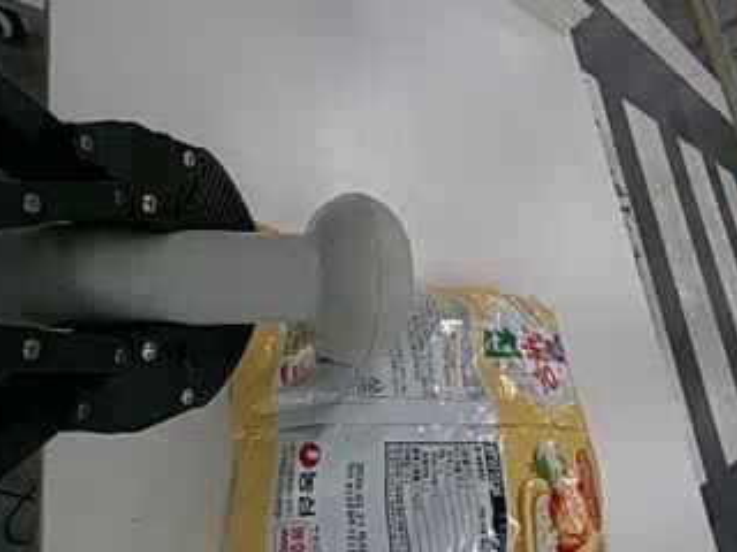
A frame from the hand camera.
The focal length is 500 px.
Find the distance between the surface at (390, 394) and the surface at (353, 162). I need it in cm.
Roughly 16.9 centimeters in a straight line.
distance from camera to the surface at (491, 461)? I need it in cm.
Close to 25.9 centimeters.
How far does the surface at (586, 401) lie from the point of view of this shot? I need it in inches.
Depth: 17.2 inches.
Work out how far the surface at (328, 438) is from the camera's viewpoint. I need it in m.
0.241 meters or so.
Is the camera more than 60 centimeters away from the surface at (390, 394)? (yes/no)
no
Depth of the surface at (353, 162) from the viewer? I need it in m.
Looks like 0.350 meters.
